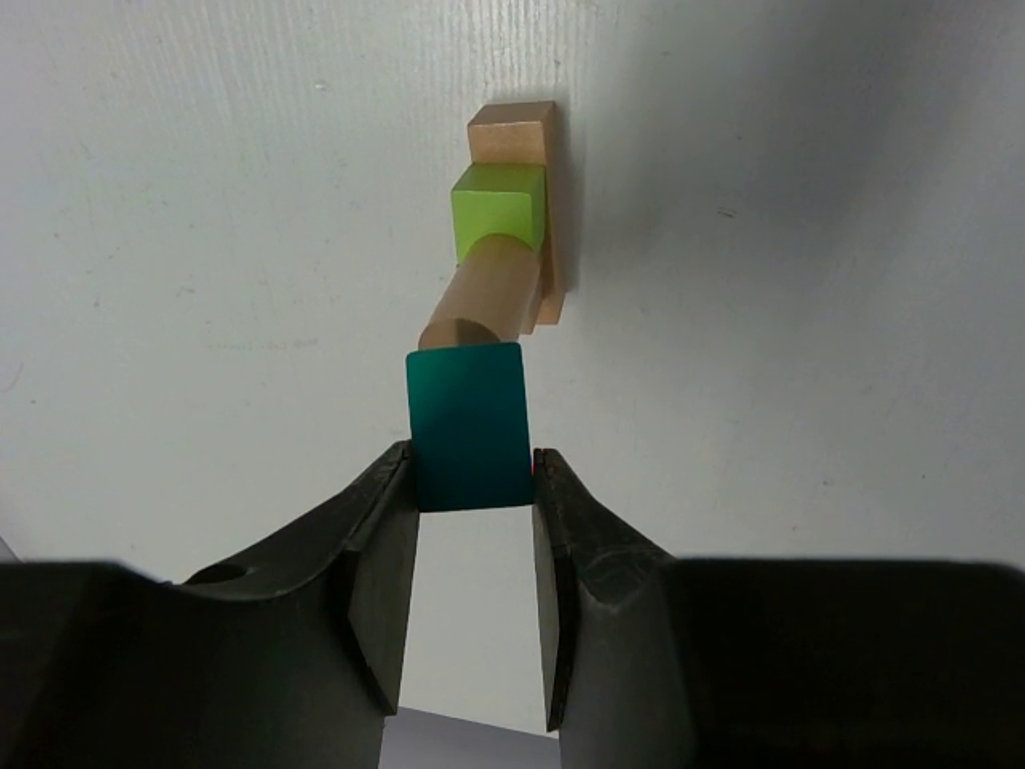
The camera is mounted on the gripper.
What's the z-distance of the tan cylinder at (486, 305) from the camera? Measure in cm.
16.6 cm

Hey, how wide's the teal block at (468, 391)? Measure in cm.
2.6 cm

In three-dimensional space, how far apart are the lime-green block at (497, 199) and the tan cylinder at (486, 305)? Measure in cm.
4.1 cm

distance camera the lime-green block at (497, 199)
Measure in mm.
187 mm

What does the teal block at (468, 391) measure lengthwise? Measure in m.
0.037 m

